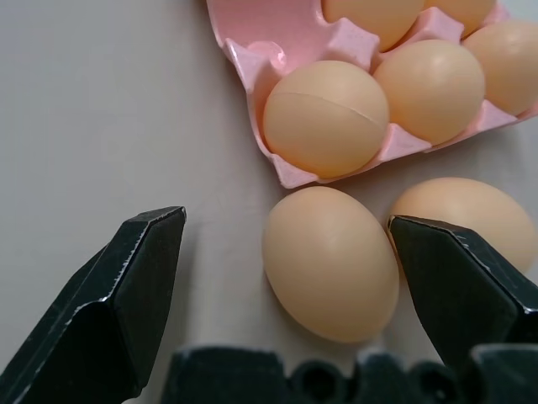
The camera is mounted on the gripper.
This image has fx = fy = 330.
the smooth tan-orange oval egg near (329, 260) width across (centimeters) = 3.5
